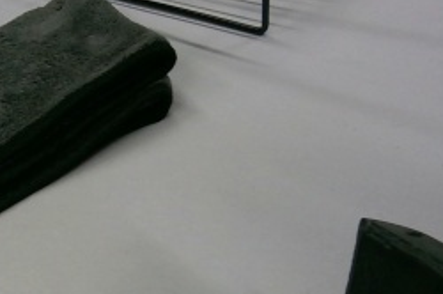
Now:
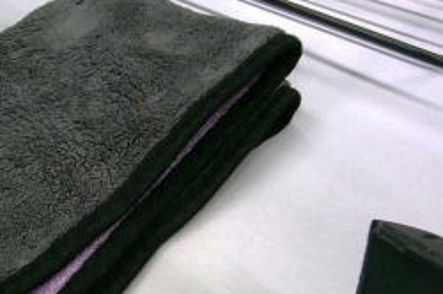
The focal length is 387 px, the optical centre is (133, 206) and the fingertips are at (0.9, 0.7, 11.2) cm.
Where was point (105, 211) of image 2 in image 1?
out of view
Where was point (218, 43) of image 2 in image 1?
[118, 45]
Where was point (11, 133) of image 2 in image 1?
out of view
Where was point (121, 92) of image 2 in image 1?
[43, 77]
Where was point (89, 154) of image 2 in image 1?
out of view
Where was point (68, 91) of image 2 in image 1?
[11, 71]
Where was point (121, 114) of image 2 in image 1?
[33, 93]
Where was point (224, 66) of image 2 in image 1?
[111, 63]
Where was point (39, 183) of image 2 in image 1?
out of view
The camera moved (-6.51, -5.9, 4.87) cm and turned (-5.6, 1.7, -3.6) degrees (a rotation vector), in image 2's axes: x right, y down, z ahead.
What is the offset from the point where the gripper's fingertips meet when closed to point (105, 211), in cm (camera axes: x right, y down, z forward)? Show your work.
Match in image 1: out of view, so can't triangulate
Estimated depth ≈ 14.0 cm
Right of the camera = (x - centre x) × depth / focal length = (105 - 133) × 14.0 / 387 = -1.0 cm
Down from the camera = (y - centre y) × depth / focal length = (211 - 206) × 14.0 / 387 = 0.2 cm
Offset = (right, down, depth) - fingertips = (-1.0, 0.2, 14.0) - (0.9, 0.7, 11.2) = (-1.9, -0.5, 2.8) cm
Would closing now pinch that exact spot? no
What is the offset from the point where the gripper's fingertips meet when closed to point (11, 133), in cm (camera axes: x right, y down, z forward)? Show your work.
Match in image 1: out of view, so can't triangulate
Estimated depth ≈ 16.8 cm
Right of the camera = (x - centre x) × depth / focal length = (11 - 133) × 16.8 / 387 = -5.3 cm
Down from the camera = (y - centre y) × depth / focal length = (133 - 206) × 16.8 / 387 = -3.2 cm
Offset = (right, down, depth) - fingertips = (-5.3, -3.2, 16.8) - (0.9, 0.7, 11.2) = (-6.2, -3.9, 5.6) cm
Would closing now pinch that exact spot? no
